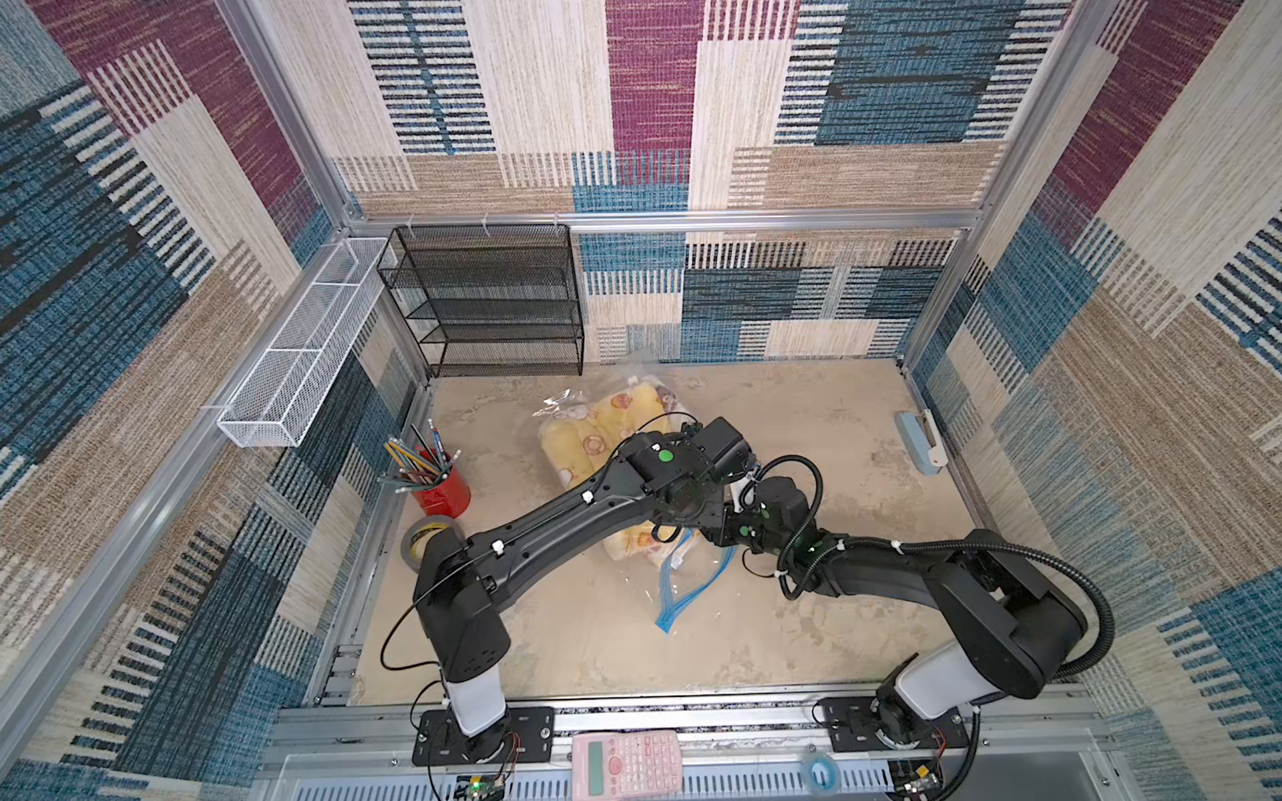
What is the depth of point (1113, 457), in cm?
71.8
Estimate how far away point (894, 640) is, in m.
0.83
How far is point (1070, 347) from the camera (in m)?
0.79
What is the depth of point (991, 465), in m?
0.98
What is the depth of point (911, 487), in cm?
101.8
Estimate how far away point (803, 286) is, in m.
1.11
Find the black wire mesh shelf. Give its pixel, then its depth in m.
(472, 296), 1.115 m
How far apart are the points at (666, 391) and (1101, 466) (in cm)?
72.7
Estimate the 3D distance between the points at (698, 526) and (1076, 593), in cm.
62.8
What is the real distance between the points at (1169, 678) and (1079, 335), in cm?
47.7
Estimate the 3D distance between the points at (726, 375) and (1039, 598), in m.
0.81
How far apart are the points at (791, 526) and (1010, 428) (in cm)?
53.4
